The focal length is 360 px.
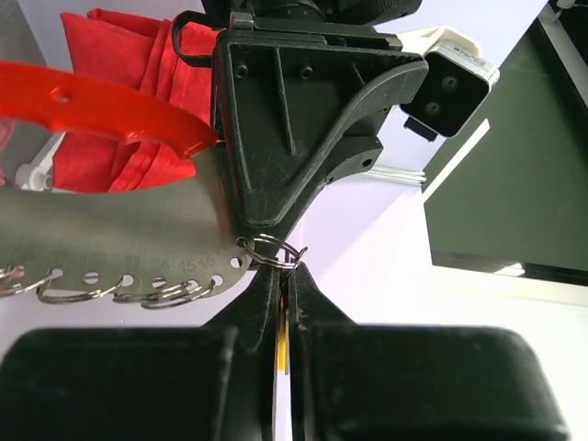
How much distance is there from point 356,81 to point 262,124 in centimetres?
5.4

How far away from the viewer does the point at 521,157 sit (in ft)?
6.066

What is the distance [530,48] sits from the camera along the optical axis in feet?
8.039

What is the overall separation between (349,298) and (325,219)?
21.5 centimetres

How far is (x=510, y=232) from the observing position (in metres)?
1.578

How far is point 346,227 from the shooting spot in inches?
36.55

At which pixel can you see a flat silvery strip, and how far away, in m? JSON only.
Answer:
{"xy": [119, 243], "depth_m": 0.122}

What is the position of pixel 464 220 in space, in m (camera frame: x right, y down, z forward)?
(0.767, -0.016, 1.571)

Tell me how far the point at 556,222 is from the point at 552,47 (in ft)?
5.122

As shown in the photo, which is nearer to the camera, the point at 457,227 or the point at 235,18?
the point at 235,18

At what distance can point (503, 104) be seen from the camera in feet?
6.779

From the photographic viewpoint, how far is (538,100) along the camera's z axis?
2.142 m

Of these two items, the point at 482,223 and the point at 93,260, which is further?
the point at 482,223

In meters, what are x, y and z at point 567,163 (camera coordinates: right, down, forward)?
(1.475, -0.326, 1.891)

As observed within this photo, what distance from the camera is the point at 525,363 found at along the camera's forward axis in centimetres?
3.3

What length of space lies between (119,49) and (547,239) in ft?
5.869

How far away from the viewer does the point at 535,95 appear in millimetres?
2164

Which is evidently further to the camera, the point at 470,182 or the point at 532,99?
the point at 532,99
